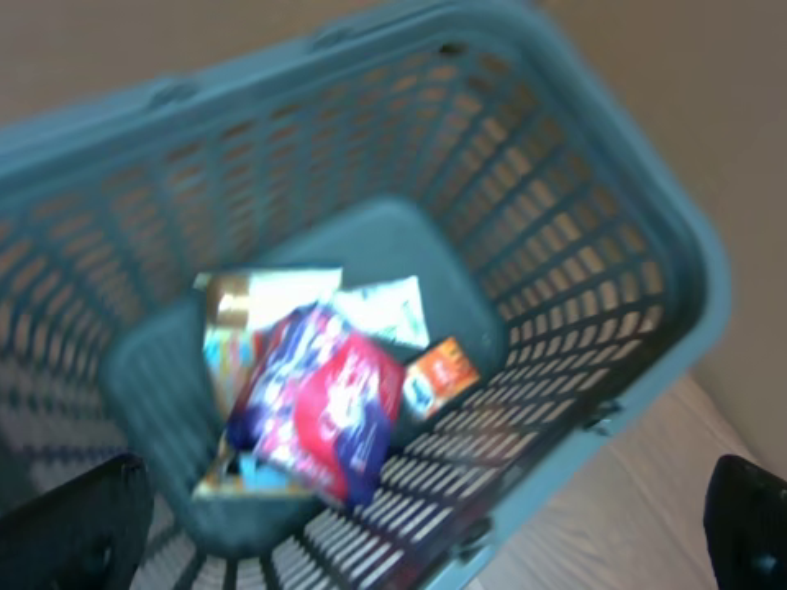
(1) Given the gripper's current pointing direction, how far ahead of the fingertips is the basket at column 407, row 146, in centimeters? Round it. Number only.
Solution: 45
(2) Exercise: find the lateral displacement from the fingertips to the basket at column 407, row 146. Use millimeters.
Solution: 11 left
